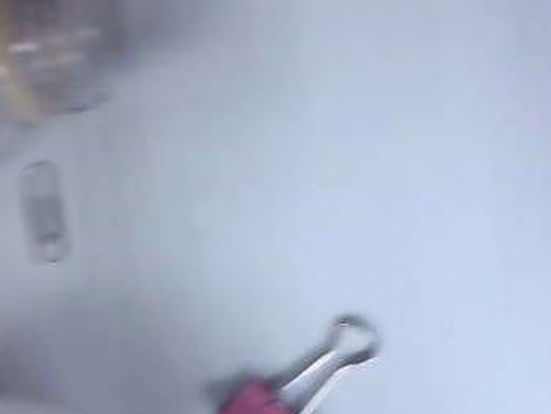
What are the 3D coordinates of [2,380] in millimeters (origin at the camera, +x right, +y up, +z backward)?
(-77, -50, -217)

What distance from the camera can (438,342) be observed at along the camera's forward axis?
20.4 cm

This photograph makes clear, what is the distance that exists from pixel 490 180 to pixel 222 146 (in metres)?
0.076

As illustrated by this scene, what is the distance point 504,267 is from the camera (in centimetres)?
20.2

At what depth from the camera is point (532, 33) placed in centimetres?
19.9

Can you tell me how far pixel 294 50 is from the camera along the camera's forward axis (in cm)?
20.6

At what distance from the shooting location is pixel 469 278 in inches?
7.98

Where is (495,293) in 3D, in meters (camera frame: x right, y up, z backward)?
(0.062, -0.024, -0.202)

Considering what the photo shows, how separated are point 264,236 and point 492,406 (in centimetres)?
8.2

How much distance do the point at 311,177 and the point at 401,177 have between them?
2.5 centimetres

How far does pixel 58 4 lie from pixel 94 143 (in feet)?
0.125

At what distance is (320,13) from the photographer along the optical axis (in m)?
0.205

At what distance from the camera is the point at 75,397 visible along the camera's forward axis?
0.215 meters

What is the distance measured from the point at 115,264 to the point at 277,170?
0.053m

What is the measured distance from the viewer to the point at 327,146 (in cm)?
20.6

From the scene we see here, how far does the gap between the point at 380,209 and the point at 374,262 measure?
0.050 feet

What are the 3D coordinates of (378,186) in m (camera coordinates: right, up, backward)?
(0.029, 0.006, -0.205)

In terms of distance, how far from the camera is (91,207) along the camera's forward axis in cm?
21.3
